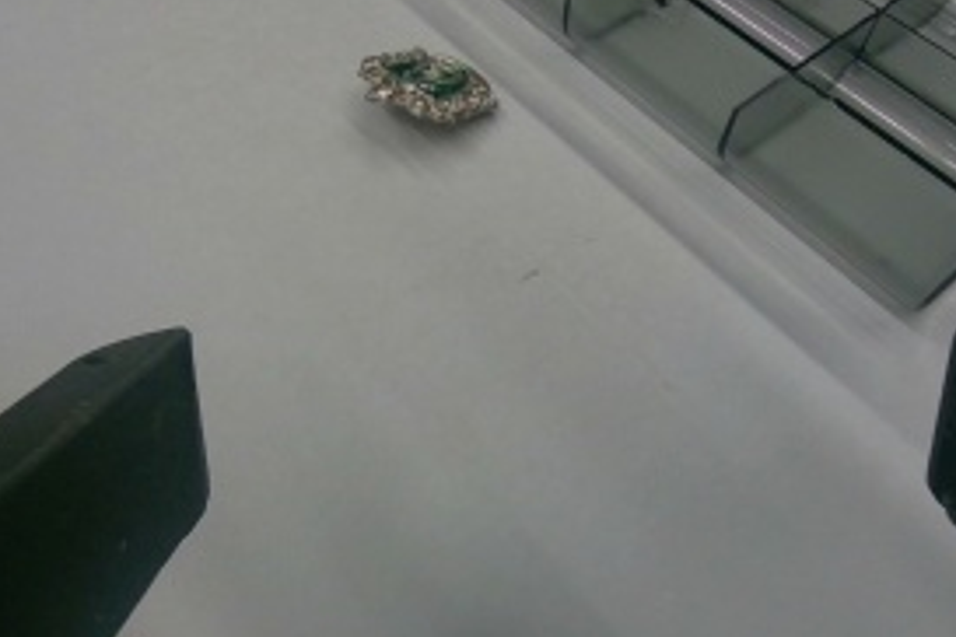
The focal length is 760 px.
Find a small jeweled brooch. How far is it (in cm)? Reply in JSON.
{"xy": [421, 82], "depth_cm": 20.6}
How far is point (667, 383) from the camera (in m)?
0.174
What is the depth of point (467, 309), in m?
0.182
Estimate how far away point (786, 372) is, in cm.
17.7
